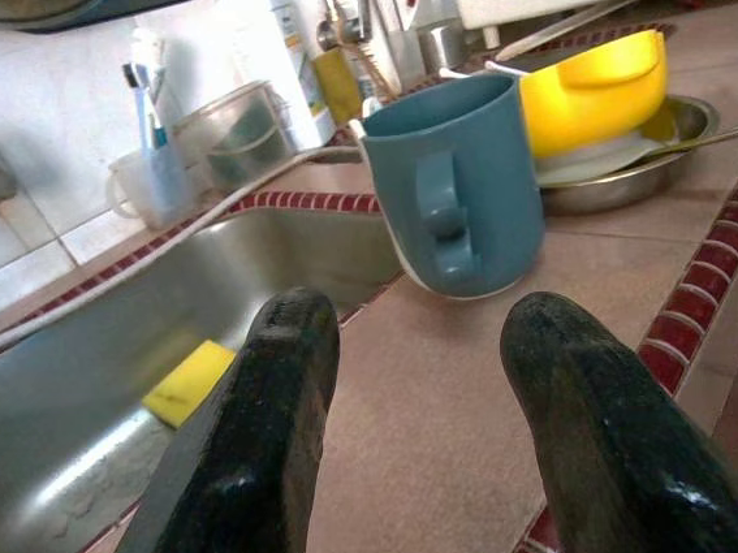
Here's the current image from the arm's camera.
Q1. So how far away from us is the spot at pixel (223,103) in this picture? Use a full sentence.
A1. The distance from the camera to the spot at pixel (223,103) is 56.5 centimeters.

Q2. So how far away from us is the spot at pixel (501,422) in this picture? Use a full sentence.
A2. In camera coordinates, the spot at pixel (501,422) has a depth of 20.0 centimeters.

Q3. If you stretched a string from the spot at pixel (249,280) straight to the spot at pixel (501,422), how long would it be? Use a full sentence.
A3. Measured point to point, the spot at pixel (249,280) and the spot at pixel (501,422) are 44.7 centimeters apart.

